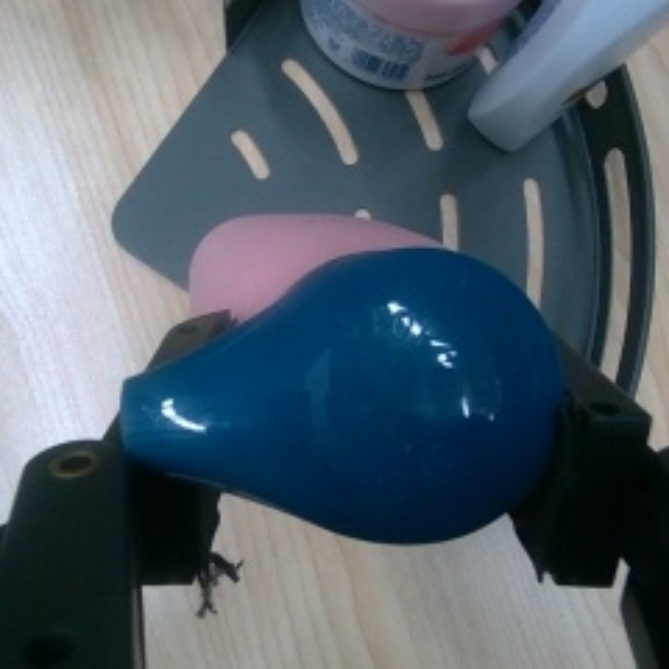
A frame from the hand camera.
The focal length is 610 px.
<question>One statement says the dark slotted tray at (193,188) is right of the image centre; another says it is left. Which should be accepted, the second or the first?</question>
<answer>The second</answer>
<question>Which side of the image is free of the dark slotted tray at (193,188), left or right?</question>
<answer>Right</answer>
